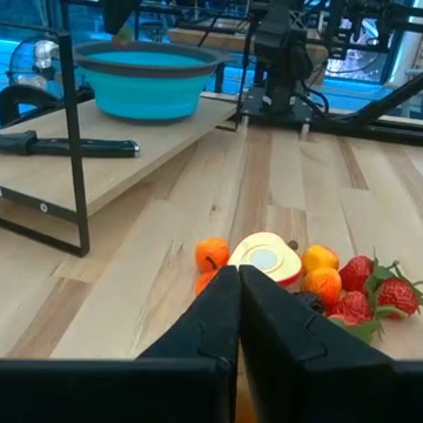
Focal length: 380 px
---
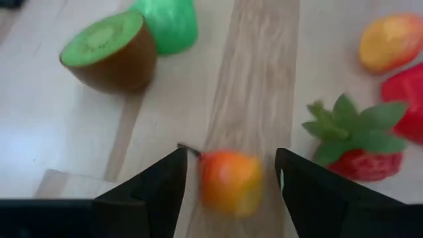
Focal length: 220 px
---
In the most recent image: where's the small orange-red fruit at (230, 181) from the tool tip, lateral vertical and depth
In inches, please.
Left 0.1 inches; down 0.3 inches; back 0.5 inches
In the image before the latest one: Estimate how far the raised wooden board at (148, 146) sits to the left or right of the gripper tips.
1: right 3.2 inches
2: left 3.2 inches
2
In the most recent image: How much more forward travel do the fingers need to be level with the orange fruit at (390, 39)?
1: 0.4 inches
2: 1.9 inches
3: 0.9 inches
3
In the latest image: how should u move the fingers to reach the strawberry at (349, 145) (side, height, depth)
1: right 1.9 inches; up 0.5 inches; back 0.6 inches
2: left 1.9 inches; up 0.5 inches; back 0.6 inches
1
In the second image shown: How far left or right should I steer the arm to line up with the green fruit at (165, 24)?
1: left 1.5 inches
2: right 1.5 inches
1
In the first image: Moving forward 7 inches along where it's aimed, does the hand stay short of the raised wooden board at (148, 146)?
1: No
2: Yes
2
